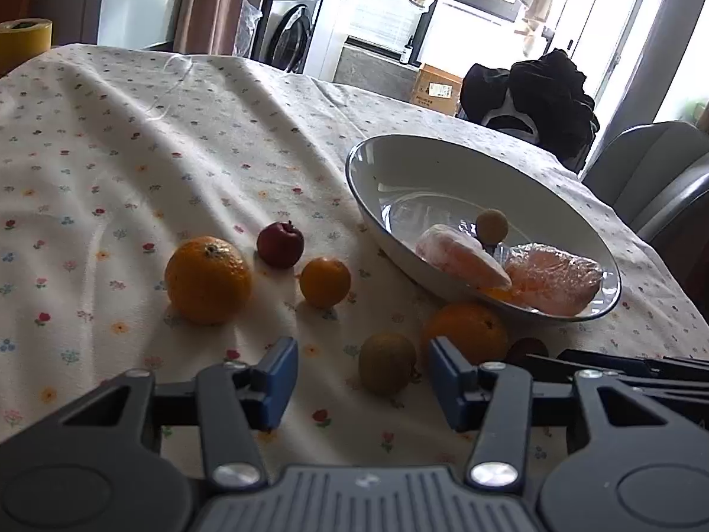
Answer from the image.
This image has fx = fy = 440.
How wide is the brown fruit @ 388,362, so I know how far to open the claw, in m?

0.026 m

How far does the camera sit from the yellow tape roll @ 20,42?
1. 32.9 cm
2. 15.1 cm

1. 32.9 cm

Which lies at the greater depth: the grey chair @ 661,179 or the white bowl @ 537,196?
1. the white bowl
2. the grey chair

2. the grey chair

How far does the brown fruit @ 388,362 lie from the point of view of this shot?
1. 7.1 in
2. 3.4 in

1. 7.1 in

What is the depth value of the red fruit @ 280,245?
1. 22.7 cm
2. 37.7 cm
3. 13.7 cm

1. 22.7 cm

